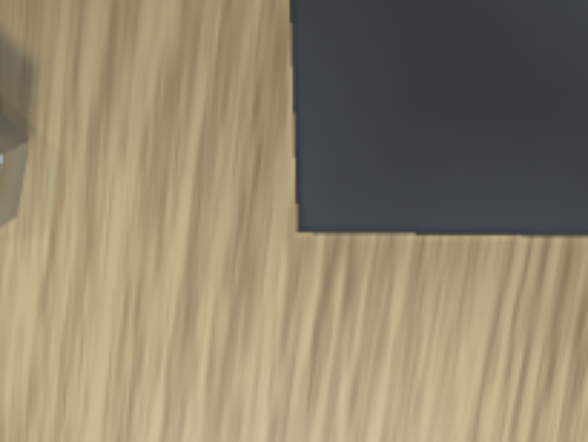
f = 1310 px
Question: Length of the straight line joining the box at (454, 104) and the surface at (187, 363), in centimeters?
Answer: 9.5 cm.

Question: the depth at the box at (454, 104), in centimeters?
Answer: 25.6 cm.

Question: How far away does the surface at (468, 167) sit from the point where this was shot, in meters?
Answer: 0.259 m.

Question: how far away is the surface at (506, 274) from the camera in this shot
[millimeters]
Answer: 291 mm.

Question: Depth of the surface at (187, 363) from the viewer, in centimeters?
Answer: 31.0 cm.

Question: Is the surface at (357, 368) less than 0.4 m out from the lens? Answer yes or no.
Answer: Yes.

